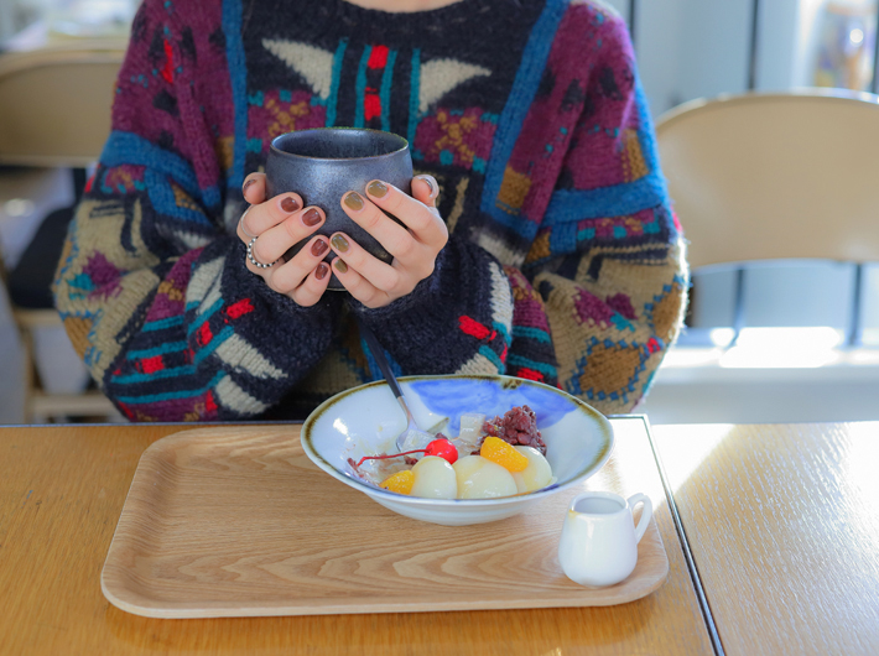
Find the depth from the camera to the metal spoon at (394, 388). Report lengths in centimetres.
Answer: I'd say 87.3 centimetres.
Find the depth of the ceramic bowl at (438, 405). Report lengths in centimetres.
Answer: I'd say 87.4 centimetres.
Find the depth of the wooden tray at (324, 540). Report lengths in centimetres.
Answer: I'd say 77.1 centimetres.
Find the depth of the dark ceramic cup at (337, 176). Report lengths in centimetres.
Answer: I'd say 77.8 centimetres.
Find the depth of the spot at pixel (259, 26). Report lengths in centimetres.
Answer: I'd say 108.0 centimetres.
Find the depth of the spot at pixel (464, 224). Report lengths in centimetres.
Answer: I'd say 110.3 centimetres.
